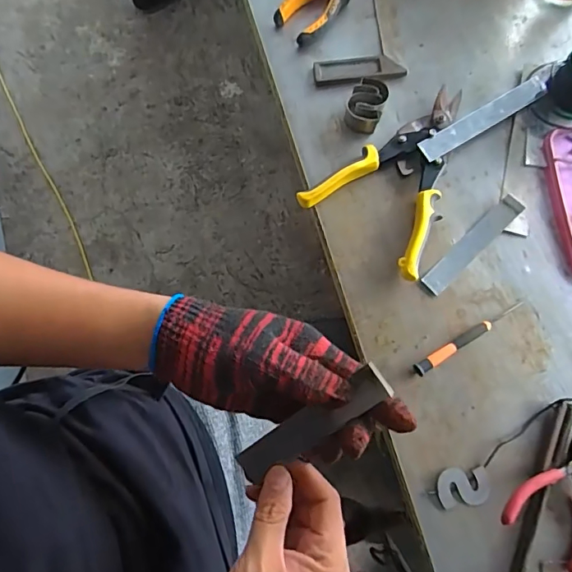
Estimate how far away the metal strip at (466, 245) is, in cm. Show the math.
Edge pixels: (426, 290), (517, 199)
Real span across the line of sight ≈ 14.5 cm
Span in pixels = √((517 - 426)² + (290 - 199)²) = 129 px
Focal length ≈ 480 px
Depth = focal length × real span / span in pixels = 480 × 14.5 / 129 = 54.0 cm
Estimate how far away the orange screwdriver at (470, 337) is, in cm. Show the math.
Edge pixels: (415, 373), (522, 302)
Real span across the line of sight ≈ 13.9 cm
Span in pixels = √((522 - 415)² + (373 - 302)²) = 128 px
Depth = focal length × real span / span in pixels = 480 × 13.9 / 128 = 52.1 cm
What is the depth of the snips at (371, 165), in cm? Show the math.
Edge pixels: (444, 85), (408, 280)
Real span across the line of sight ≈ 22.7 cm
Span in pixels = √((444 - 408)² + (280 - 85)²) = 198 px
Depth = focal length × real span / span in pixels = 480 × 22.7 / 198 = 55.0 cm
